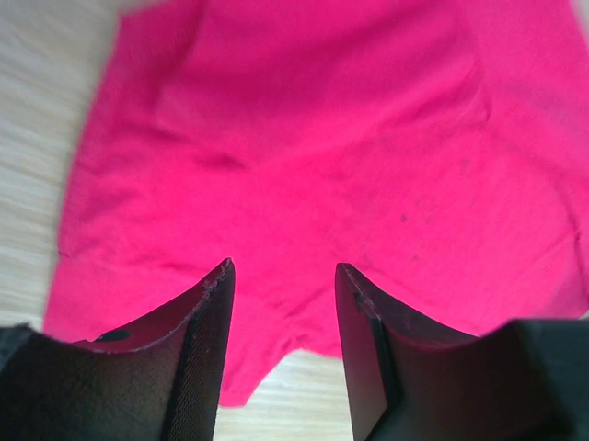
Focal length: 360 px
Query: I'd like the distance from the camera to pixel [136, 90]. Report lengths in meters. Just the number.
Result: 0.187
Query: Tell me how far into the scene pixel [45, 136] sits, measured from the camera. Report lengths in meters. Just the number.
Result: 0.187
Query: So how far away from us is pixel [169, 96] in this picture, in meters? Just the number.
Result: 0.192
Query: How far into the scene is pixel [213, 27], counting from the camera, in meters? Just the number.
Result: 0.184
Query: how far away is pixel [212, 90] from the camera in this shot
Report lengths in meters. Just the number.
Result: 0.199
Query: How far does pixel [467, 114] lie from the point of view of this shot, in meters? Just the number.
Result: 0.265
